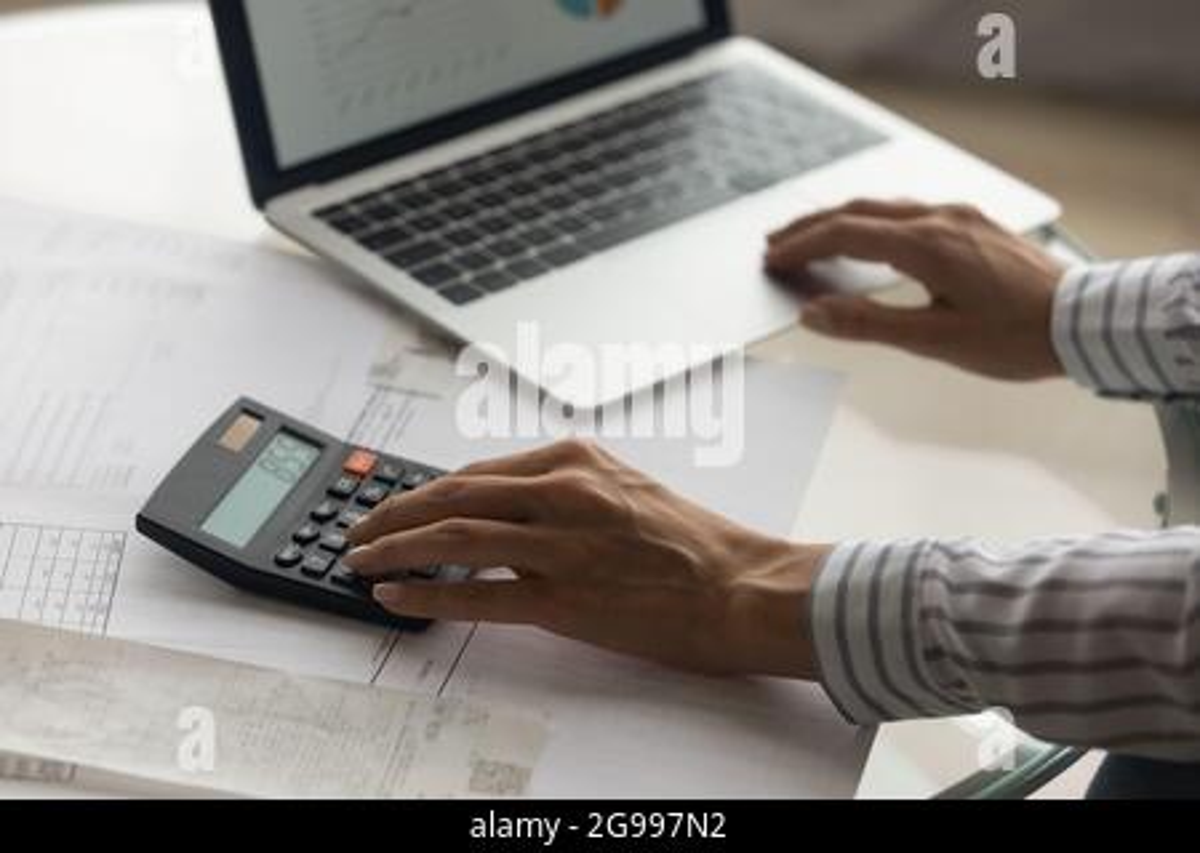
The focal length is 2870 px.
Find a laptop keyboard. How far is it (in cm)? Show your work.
Position in the image: (598, 182)
Edge pixels: (364, 246), (870, 129)
Size in pixels = √((870 - 364)² + (246 - 129)²) = 519 px
Physical size ≈ 25.4 cm
Distance = focal length · physical size / size in pixels = 2870 · 25.4 / 519 = 140.5 cm
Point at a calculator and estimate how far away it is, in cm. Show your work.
Position in the image: (281, 510)
Edge pixels: (166, 478), (468, 571)
Size in pixels = √((468 - 166)² + (571 - 478)²) = 316 px
Physical size ≈ 12.6 cm
Distance = focal length · physical size / size in pixels = 2870 · 12.6 / 316 = 114.4 cm
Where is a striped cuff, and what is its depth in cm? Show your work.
Position in the image: (878, 635)
Edge pixels: (849, 545), (905, 718)
Size in pixels = √((905 - 849)² + (718 - 545)²) = 182 px
Physical size ≈ 6.9 cm
Distance = focal length · physical size / size in pixels = 2870 · 6.9 / 182 = 108.8 cm
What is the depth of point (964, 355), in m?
1.33
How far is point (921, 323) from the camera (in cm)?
132.7
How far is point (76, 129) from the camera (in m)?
1.45
